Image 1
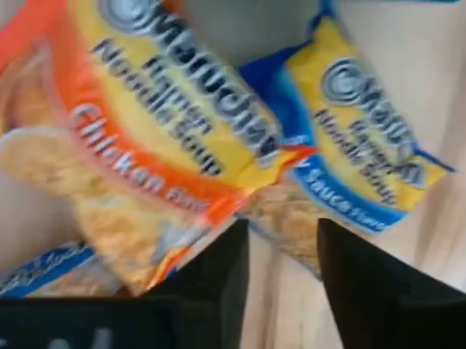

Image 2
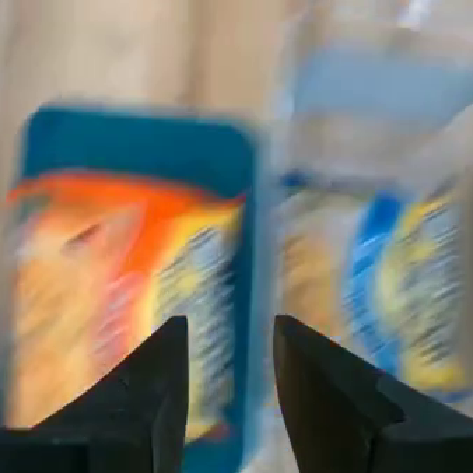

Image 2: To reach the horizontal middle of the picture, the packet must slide right.
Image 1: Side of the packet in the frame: right.
